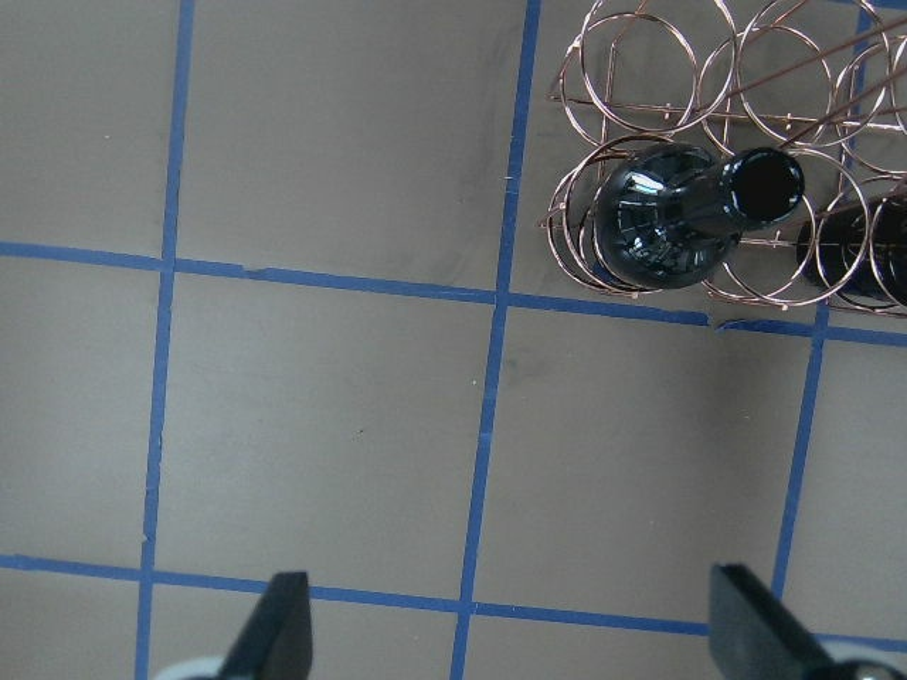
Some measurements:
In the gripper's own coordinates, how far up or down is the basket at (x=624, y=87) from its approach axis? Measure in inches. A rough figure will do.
up by 8 in

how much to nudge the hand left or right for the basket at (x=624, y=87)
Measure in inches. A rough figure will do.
right by 4 in

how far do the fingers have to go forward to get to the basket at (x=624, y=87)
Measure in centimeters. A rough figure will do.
33 cm

